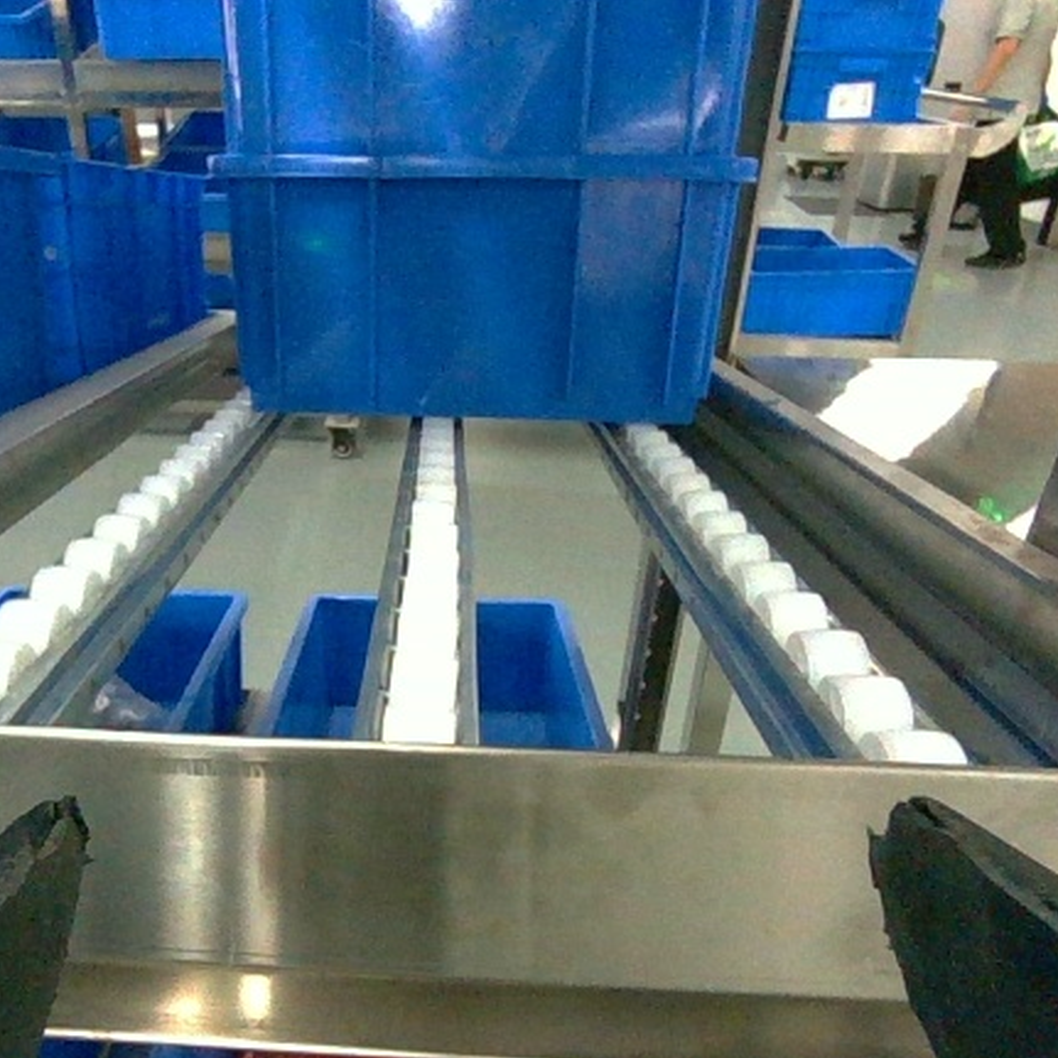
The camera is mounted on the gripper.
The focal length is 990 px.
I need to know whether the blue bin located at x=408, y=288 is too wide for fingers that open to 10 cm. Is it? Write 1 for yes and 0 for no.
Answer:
1
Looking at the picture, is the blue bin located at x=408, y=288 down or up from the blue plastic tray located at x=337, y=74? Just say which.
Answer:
down
